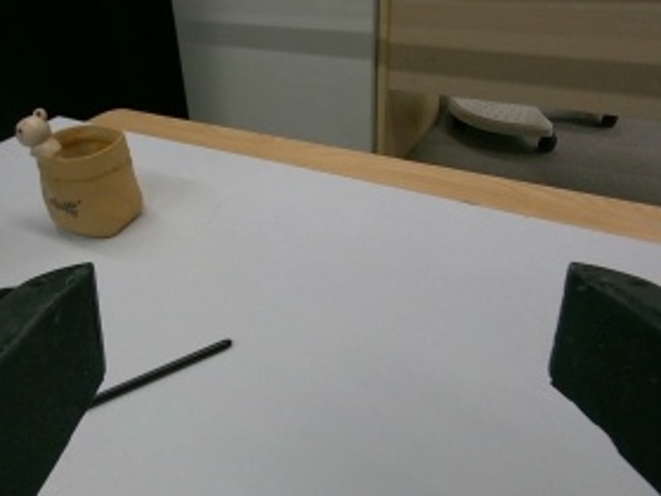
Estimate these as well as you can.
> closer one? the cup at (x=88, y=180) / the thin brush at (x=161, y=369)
The thin brush is closer.
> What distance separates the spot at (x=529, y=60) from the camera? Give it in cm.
The spot at (x=529, y=60) sits about 137.1 cm away.
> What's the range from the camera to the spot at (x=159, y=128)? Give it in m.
Somewhere near 0.672 m.
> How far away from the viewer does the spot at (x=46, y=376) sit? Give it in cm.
6.7 cm from the camera.
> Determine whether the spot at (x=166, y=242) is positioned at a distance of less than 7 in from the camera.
no
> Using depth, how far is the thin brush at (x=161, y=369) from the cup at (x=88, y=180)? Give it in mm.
Estimated: 183 mm.
